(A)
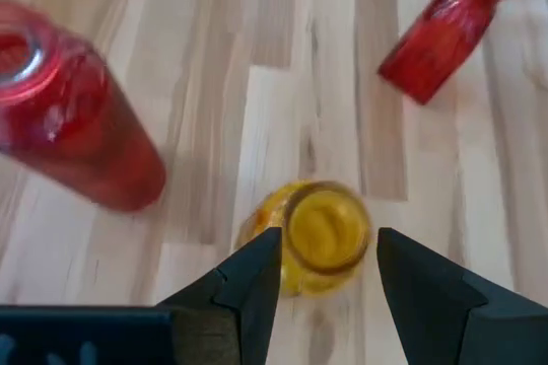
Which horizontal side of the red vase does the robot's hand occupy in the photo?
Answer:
Right.
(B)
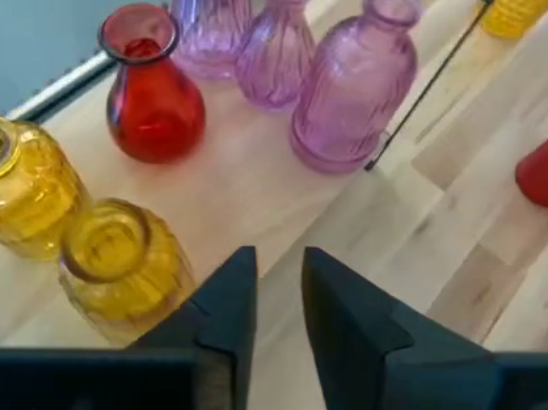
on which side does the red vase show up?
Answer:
Left.
